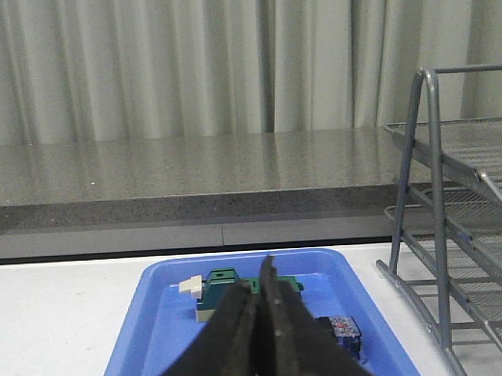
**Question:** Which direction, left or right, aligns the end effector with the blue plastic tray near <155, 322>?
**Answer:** Left

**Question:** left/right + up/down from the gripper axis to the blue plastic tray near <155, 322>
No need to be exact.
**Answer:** 11 cm to the left / 24 cm down

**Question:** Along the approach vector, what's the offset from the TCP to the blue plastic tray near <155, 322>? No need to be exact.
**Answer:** 36 cm

